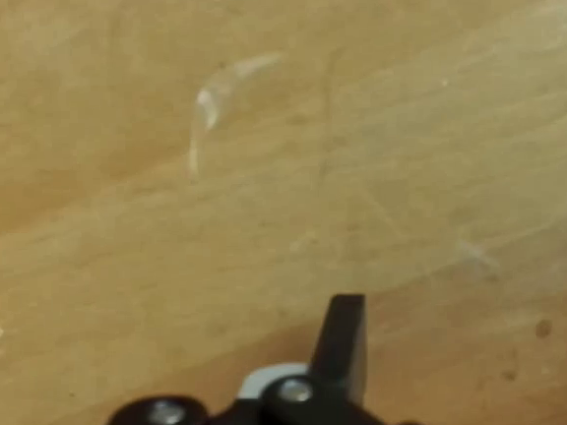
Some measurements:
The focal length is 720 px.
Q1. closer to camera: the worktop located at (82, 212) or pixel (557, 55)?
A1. pixel (557, 55)

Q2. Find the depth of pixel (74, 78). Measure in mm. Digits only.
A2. 167

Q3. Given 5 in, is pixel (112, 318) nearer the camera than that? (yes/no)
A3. No.

